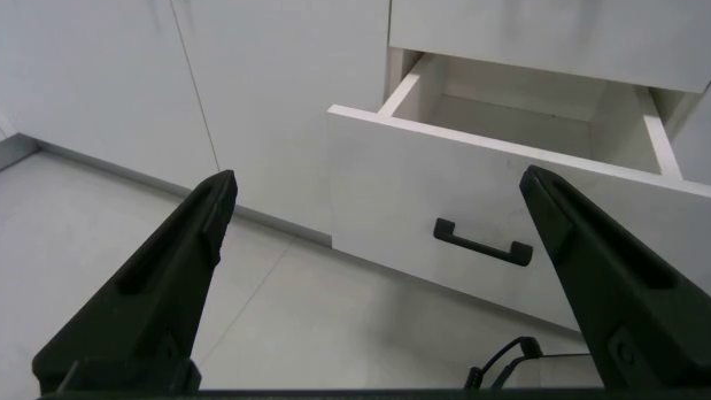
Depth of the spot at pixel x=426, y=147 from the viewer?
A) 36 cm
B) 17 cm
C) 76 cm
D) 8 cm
A)

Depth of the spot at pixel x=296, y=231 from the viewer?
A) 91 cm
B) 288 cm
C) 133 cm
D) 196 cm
A)

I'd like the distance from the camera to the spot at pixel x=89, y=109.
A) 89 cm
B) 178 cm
A)

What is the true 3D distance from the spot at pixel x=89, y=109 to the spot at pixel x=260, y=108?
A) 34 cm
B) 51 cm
B)

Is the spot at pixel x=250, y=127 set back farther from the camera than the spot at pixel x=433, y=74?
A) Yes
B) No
A)

